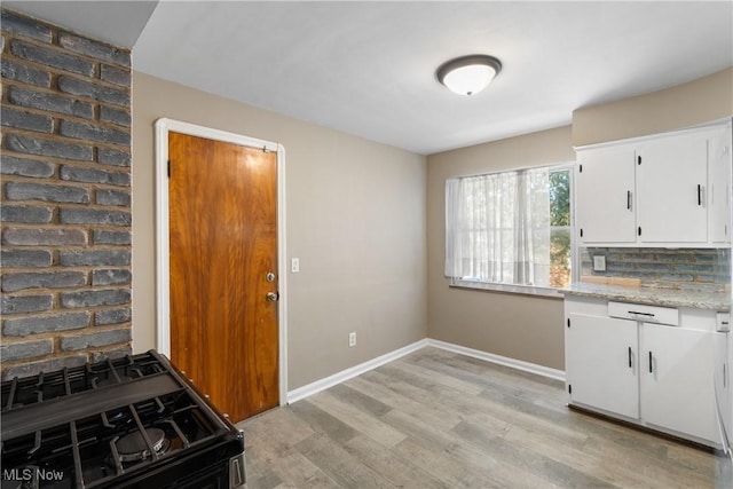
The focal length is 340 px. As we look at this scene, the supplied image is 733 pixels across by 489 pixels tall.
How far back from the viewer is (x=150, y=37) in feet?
5.85

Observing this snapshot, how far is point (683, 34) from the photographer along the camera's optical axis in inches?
70.2

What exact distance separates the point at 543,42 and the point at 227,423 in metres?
2.26

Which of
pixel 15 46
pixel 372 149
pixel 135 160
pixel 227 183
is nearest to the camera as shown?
pixel 15 46

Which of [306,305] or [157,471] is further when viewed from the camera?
[306,305]

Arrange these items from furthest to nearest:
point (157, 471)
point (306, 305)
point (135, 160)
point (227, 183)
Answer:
point (306, 305) > point (227, 183) > point (135, 160) > point (157, 471)

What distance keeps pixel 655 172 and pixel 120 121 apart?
3323 millimetres

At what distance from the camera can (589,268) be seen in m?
3.08

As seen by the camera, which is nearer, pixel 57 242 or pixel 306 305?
pixel 57 242

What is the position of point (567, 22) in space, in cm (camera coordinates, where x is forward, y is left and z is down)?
(167, -98, -109)

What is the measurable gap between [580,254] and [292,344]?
273 centimetres

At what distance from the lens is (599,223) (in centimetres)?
275

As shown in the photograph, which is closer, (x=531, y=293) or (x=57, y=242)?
(x=57, y=242)

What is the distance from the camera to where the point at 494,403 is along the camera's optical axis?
2822 mm

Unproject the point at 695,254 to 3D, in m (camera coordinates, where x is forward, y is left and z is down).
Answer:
(2.57, -2.49, 0.08)

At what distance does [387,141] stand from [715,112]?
2573mm

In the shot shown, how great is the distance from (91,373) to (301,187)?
2051 millimetres

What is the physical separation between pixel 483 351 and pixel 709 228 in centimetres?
226

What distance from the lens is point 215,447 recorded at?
0.82 m

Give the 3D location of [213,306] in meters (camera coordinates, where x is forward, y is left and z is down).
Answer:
(2.44, 1.09, 0.44)

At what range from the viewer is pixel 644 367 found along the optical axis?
7.62 ft

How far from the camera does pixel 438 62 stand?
6.72 ft

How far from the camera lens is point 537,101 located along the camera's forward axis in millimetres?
2639
